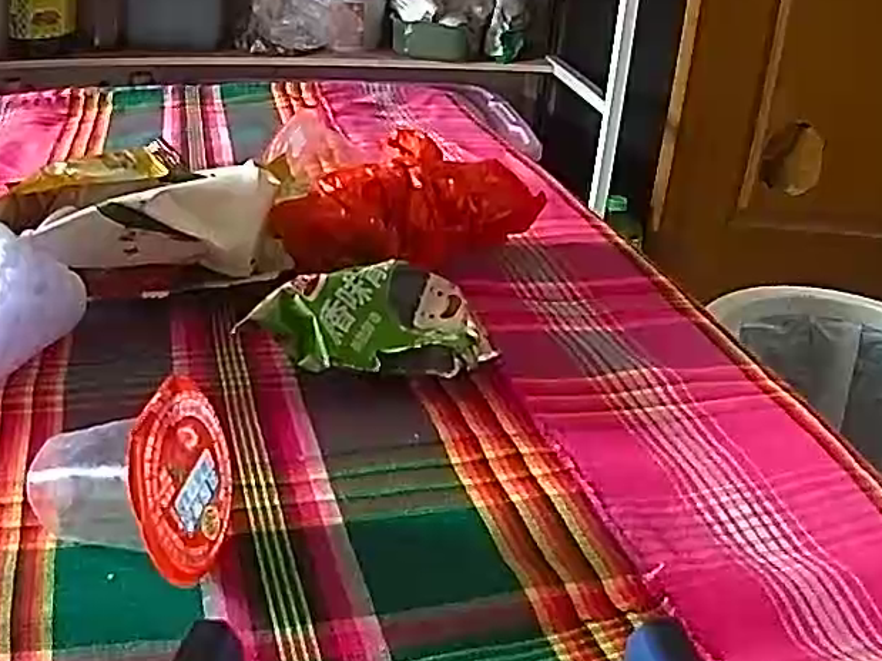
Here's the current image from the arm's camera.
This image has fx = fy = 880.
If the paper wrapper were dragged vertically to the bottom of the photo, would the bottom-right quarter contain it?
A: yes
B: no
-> B
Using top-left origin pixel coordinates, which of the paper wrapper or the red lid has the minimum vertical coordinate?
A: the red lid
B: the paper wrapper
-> B
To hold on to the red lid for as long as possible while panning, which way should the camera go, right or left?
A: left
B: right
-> A
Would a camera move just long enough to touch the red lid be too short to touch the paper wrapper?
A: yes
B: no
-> A
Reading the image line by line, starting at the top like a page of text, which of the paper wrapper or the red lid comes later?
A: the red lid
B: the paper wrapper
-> A
